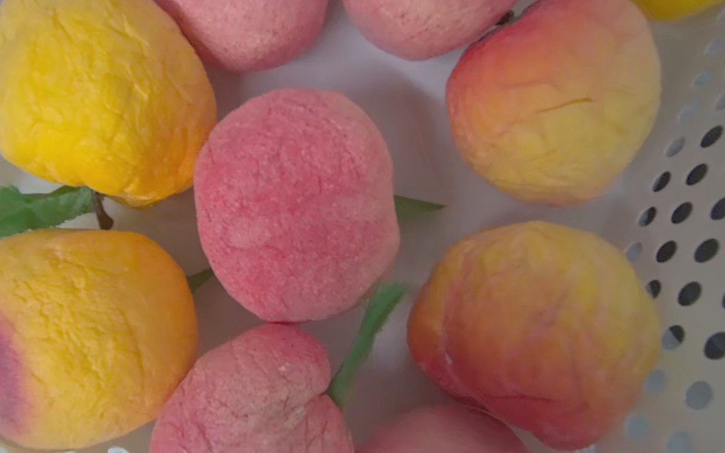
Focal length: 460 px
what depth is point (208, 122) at approx. 16.0 cm
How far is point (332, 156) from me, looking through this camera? approx. 13.4 cm
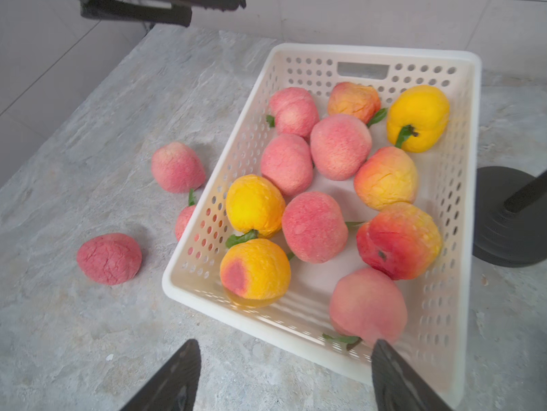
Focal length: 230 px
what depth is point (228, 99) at approx. 45.2 cm
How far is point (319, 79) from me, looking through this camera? approx. 34.0 cm
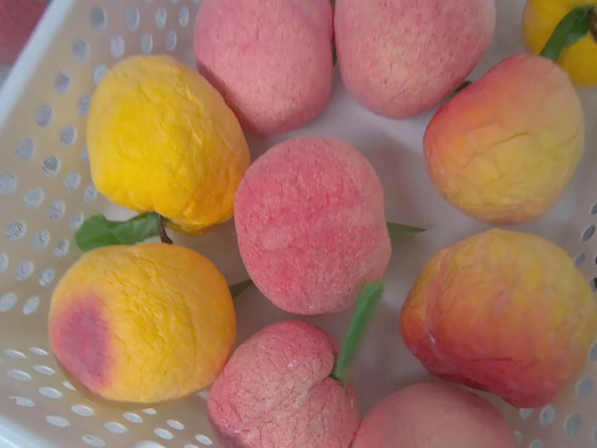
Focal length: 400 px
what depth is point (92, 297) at approx. 15.0 cm
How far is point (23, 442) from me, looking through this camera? approx. 12.5 cm
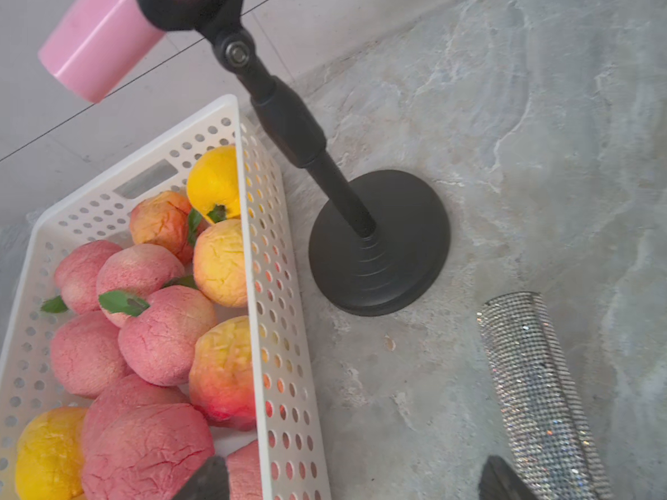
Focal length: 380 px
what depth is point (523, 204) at approx. 26.0 cm
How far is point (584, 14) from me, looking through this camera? approx. 29.5 cm
